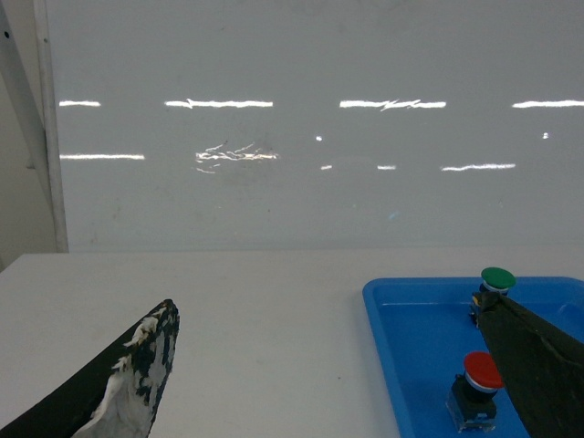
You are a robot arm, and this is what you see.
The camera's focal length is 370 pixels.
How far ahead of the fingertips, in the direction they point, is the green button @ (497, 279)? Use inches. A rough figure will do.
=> Estimated 11 in.
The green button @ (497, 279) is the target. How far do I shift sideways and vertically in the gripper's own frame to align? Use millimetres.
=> The gripper should go 229 mm to the right and 204 mm down.
